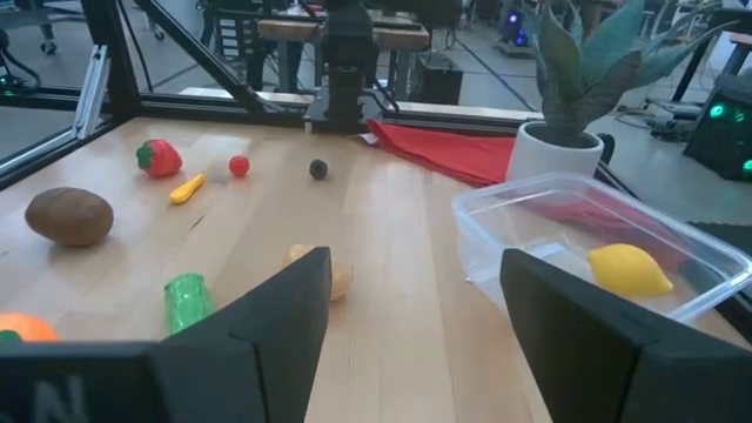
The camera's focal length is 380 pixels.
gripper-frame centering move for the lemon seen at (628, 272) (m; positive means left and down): (-0.198, 0.103)
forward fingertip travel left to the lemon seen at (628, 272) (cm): 17.6
